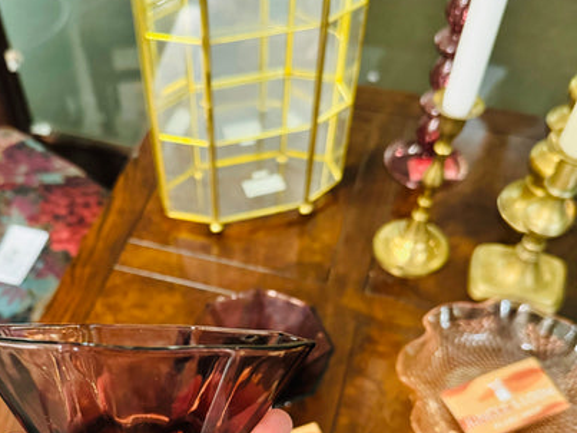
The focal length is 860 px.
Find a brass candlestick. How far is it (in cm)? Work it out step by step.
Position in the image: (417, 228)
Edge pixels: (400, 276), (477, 99)
Span in pixels = sqrt((477 - 400)^2 + (276 - 99)^2) = 193 px
Actual span: about 14.6 cm
Distance from the camera = focal length * actual span / span in pixels = 860 * 14.6 / 193 = 65.1 cm
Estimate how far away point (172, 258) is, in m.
0.690
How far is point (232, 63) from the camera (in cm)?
64.0
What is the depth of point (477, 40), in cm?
49.4
